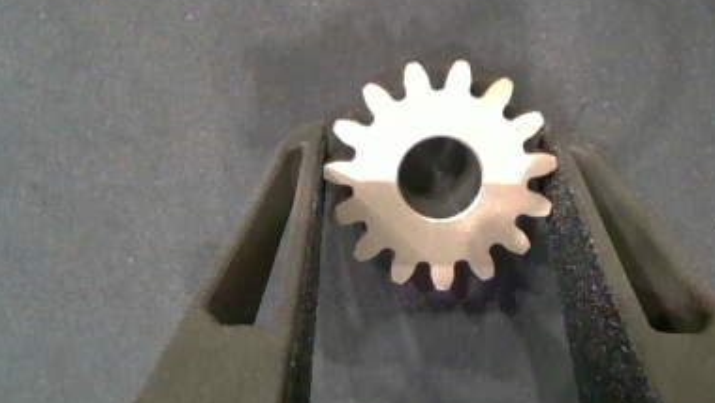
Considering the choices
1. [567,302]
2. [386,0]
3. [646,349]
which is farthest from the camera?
[386,0]

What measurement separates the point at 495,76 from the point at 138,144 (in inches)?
3.10

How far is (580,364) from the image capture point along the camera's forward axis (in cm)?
9.7

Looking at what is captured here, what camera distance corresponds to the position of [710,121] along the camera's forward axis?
0.132 metres

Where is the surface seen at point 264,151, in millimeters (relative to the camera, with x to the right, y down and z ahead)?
(-20, -11, 134)

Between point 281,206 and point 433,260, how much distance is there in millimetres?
29

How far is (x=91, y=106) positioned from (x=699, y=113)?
0.133 metres

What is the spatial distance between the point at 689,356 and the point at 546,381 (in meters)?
0.077

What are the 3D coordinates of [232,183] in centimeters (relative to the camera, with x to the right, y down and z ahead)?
(-2.7, -0.4, 13.6)

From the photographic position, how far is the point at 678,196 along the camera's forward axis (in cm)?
13.6

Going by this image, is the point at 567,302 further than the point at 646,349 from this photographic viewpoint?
Yes

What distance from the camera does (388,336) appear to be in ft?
0.472

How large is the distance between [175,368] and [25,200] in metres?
0.085

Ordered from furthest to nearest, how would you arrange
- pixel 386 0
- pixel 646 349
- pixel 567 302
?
pixel 386 0, pixel 567 302, pixel 646 349

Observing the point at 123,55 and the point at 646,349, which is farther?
the point at 123,55

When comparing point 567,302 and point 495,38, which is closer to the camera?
point 567,302

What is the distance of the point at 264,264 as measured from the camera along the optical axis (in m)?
0.097

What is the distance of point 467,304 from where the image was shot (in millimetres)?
142

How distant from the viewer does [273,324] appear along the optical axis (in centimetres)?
7.7

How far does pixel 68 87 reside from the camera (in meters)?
0.131

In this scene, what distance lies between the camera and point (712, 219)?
0.138 m

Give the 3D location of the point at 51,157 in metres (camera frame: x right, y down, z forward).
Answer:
(-0.067, -0.010, 0.135)

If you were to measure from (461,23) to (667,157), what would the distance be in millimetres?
56
